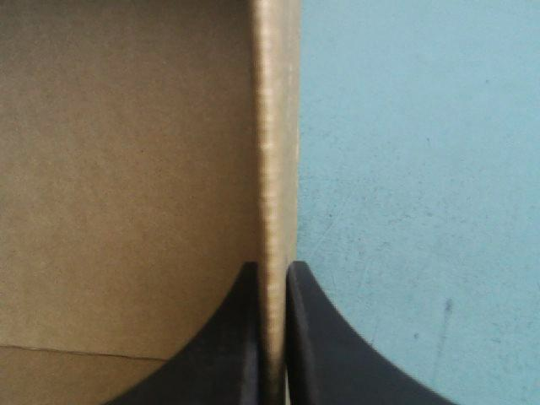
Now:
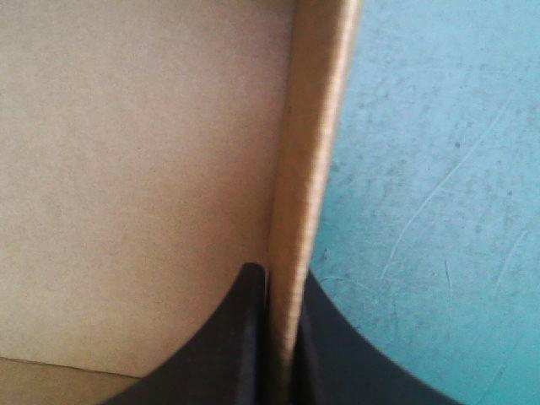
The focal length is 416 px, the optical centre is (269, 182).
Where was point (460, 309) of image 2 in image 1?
[340, 298]
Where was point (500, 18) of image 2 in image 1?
[339, 160]
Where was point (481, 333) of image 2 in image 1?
[352, 312]
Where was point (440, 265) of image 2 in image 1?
[327, 273]
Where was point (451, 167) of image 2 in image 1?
[326, 224]
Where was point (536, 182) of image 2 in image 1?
[367, 231]
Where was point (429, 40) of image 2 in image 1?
[310, 169]
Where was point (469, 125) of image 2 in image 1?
[332, 205]
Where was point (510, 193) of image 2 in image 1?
[355, 236]
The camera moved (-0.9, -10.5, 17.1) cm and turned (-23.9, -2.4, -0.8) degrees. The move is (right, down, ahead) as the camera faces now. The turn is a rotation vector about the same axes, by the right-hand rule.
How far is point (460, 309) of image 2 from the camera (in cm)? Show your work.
Match in image 1: (340, 298)
Lens distortion: small
With the camera's turn undone = (340, 298) rotated by (23.9, 2.4, 0.8) degrees = (356, 122)
Shift in y = 122 - 309 = -187 px
Pixels from centre = 122 - 182 = -60 px
Depth = (focal length · move down - pixels from centre · move ahead) / shift = (416 · (-10.5) - (-60) · 17.1) / (-187) = (-4368 - (-1026)) / (-187) = -3342 / (-187) = 17.9 cm
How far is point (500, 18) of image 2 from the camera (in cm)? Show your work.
Match in image 1: (339, 160)
Lens distortion: small
With the camera's turn undone = (339, 160) rotated by (23.9, 2.4, 0.8) degrees = (369, -29)
Shift in x = 369 - 500 = -131 px
Pixels from centre = 369 - 269 = 100 px
Depth = (focal length · move right - pixels from centre · move ahead) / shift = (416 · (-0.9) - 100 · 17.1) / (-131) = (-374.4 - 1710) / (-131) = -2084.4 / (-131) = 15.9 cm
